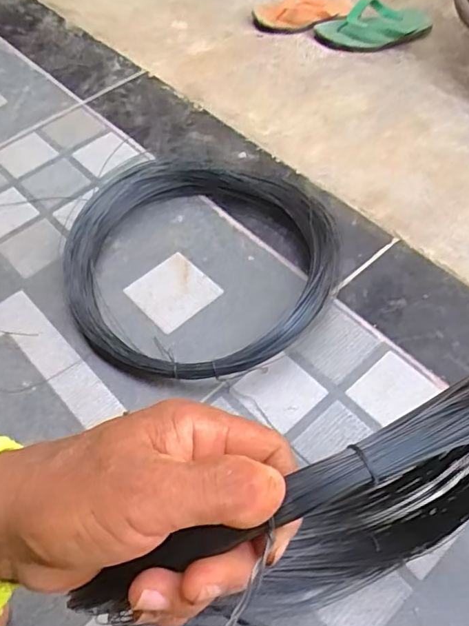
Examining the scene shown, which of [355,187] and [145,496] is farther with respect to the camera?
[355,187]

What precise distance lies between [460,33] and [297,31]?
27.3 centimetres

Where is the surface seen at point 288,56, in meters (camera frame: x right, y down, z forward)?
(0.088, -0.416, 0.857)

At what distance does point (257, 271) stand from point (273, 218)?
0.243 feet

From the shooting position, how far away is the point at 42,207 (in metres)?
0.66

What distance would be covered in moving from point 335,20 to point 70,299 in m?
0.69

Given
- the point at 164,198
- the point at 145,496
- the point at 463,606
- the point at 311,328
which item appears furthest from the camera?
the point at 164,198

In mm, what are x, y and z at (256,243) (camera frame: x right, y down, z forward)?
(26, -81, 613)

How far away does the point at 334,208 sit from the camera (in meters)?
0.62

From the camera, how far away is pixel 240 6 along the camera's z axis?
96.1cm

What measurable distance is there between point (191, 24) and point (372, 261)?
1.925 feet

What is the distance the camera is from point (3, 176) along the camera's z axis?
2.253 ft

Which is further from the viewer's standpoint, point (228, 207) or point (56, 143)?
point (56, 143)

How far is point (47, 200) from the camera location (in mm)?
659

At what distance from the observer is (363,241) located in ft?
1.98

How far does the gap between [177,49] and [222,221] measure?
0.41 m

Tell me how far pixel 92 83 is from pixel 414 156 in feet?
1.57

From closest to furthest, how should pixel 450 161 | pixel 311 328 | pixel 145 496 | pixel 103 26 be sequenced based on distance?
pixel 145 496
pixel 311 328
pixel 450 161
pixel 103 26

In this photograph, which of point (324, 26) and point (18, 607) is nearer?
point (18, 607)

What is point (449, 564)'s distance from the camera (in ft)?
1.40

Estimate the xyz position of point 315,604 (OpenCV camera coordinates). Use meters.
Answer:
(0.064, 0.231, 0.413)

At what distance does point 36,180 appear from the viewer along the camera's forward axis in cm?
67.4

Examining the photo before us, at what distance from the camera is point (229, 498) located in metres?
0.18
